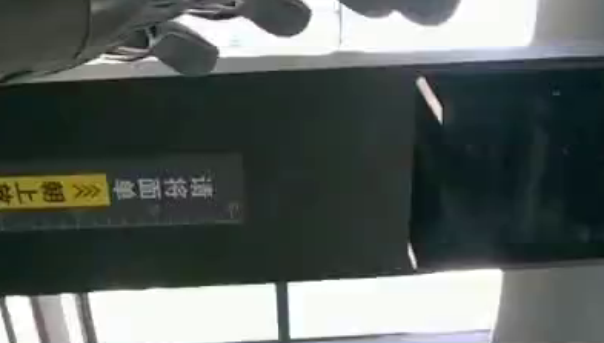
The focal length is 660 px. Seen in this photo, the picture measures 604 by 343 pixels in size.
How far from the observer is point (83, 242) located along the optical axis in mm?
422

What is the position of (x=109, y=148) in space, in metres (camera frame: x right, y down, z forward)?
(-0.117, -0.014, 0.400)

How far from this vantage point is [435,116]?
0.40m

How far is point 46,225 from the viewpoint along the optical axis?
41.7 centimetres

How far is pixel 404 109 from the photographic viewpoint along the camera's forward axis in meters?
0.40

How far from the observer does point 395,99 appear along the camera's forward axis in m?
0.40

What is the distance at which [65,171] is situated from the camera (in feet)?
1.33

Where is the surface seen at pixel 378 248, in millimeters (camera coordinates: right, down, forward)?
(51, 51, 434)

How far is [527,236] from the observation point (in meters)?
0.44

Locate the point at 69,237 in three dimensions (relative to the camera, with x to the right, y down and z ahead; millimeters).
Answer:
(-149, 43, 420)

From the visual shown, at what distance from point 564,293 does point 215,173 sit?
243.5 cm

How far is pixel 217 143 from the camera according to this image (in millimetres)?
402

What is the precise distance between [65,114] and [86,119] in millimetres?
13

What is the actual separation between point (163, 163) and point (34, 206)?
0.09 m

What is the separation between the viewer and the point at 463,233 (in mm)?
433

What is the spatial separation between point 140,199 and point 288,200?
9.3 centimetres

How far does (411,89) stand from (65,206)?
22.6 centimetres
